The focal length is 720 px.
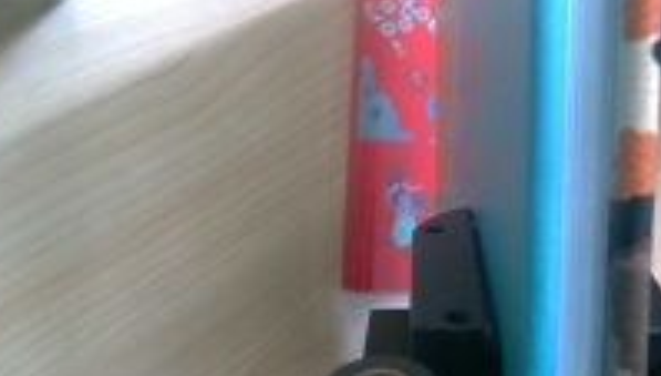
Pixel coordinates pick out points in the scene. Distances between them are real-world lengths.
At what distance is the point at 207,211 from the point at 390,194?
3.24 inches

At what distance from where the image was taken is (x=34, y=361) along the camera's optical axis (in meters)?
0.284

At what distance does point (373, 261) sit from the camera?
33.3cm

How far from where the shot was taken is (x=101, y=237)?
29.5 centimetres

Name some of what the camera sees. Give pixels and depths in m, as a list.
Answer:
- book (553,114): 0.065 m

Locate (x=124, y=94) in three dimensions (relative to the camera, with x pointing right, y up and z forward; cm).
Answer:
(-7.8, 3.5, 30.1)

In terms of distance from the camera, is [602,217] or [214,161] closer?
[602,217]

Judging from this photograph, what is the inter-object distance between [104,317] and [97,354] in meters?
0.014

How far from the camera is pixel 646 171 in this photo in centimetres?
6.1

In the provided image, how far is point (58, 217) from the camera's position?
289 mm

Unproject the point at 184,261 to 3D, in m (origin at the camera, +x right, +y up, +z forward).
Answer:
(-0.059, -0.031, 0.308)

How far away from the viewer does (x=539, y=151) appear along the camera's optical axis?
0.066 m

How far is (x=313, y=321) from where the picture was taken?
1.087ft

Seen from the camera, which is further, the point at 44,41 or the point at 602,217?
the point at 44,41

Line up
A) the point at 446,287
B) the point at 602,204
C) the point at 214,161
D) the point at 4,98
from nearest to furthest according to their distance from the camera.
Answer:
the point at 602,204 → the point at 446,287 → the point at 4,98 → the point at 214,161

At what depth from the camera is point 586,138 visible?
6.4 cm

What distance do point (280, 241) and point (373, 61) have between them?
0.091 metres

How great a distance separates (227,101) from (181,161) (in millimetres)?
32
